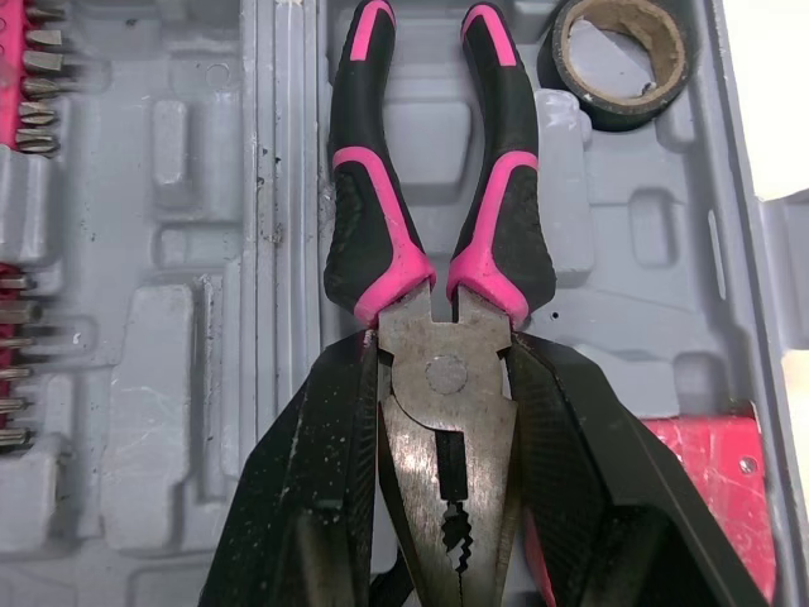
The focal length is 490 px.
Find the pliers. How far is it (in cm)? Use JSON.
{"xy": [411, 395], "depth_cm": 8.9}
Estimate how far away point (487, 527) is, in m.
0.083
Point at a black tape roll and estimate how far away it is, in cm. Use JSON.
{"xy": [638, 19], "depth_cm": 14.5}
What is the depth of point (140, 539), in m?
0.113
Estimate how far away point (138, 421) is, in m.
0.115
